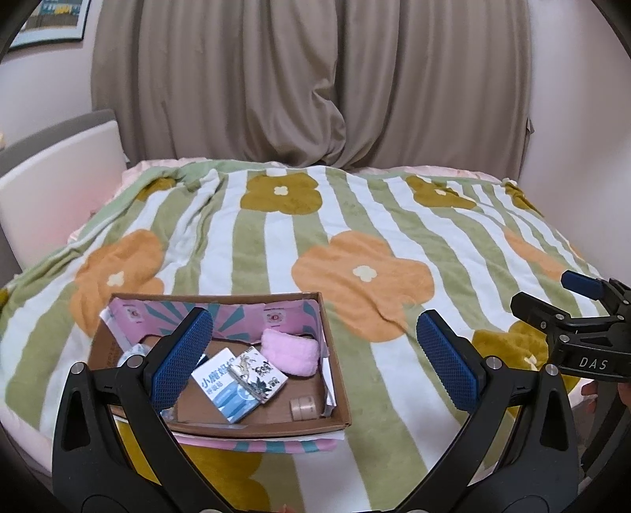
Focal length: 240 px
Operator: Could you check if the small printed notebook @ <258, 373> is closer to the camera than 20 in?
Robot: Yes
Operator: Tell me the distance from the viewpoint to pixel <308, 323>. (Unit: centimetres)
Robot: 32.3 cm
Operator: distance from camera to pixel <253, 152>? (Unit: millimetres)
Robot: 998 mm
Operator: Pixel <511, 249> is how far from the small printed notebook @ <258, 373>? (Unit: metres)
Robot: 0.626 m
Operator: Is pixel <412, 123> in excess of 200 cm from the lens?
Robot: No
